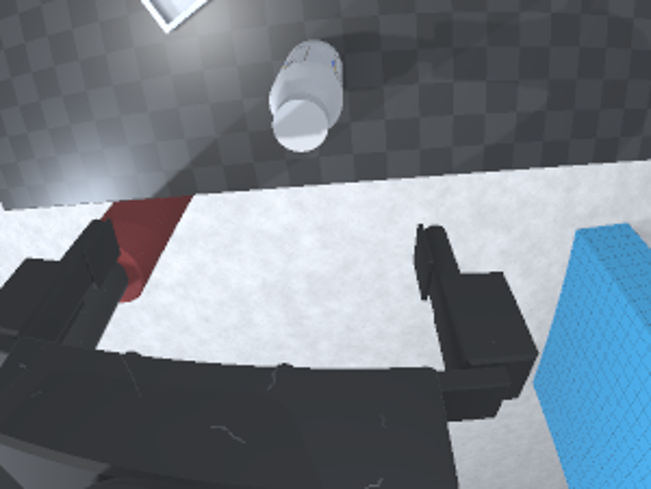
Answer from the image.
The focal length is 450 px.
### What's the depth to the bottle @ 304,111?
22.7 cm.

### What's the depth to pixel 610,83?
34.1 cm.

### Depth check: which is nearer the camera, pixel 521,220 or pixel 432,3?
Pixel 432,3.

